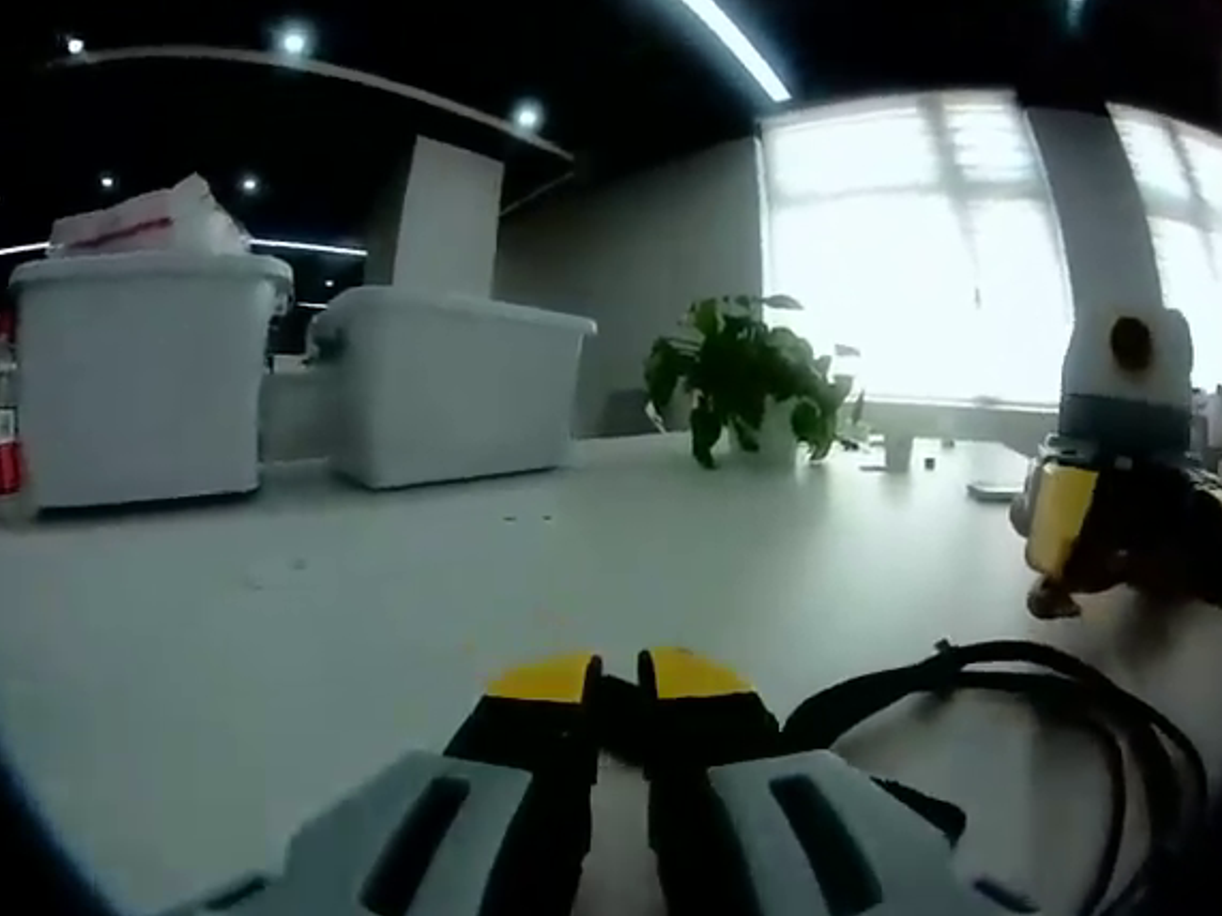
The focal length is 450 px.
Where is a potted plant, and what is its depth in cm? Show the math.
Location: (752, 379)
Opposite edges: (647, 385), (827, 376)
Apparent size = √((827 - 647)² + (385 - 376)²) = 180 px
Real size ≈ 32.5 cm
Depth = focal length × real size / apparent size = 450 × 32.5 / 180 = 81.2 cm
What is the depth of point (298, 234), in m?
3.512
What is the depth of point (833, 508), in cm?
46.5
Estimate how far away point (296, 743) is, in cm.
9.5
